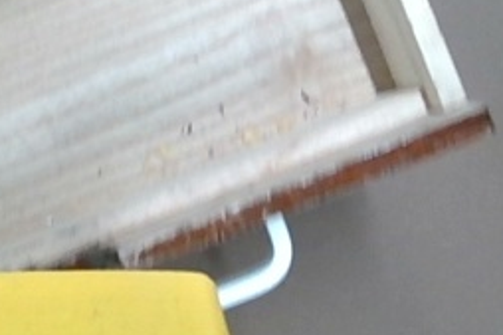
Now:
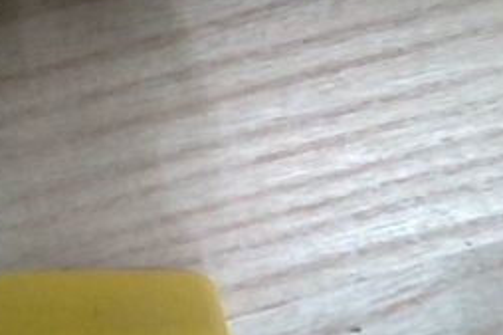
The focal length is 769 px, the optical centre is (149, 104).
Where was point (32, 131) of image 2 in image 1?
out of view
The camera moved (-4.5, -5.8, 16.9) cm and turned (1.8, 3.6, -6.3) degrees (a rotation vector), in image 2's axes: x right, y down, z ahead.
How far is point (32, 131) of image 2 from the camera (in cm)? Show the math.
In image 1: out of view, so can't triangulate
Depth by eye: about 16.8 cm
